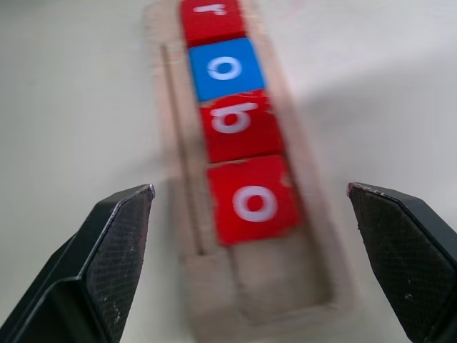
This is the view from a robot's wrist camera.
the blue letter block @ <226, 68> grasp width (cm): 3
